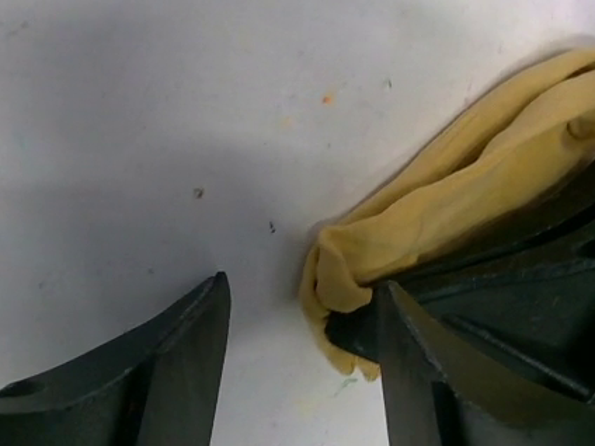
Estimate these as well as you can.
Could you figure out which of point [418, 96] and point [21, 118] is farther away?
Options: point [21, 118] | point [418, 96]
-> point [418, 96]
whats closer to the camera point [271, 0] or point [428, 289]
Options: point [271, 0] | point [428, 289]
-> point [271, 0]
Depth reading at point [122, 351]?
Options: 6.2 centimetres | 2.7 centimetres | 9.3 centimetres | 4.1 centimetres
-> 9.3 centimetres
